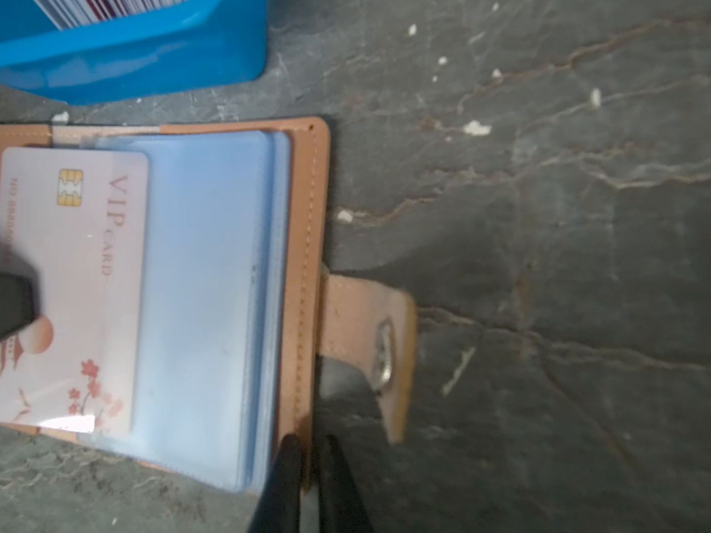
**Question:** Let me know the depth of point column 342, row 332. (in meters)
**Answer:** It's about 0.097 meters away.

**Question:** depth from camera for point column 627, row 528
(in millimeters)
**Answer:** 90 millimeters from the camera.

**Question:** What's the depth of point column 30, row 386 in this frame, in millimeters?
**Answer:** Roughly 99 millimeters from the viewpoint.

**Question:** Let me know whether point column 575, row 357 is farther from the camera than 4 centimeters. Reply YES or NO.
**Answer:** YES.

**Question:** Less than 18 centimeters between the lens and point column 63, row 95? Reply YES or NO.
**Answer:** YES.

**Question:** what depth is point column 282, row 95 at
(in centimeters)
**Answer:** About 10.1 centimeters.

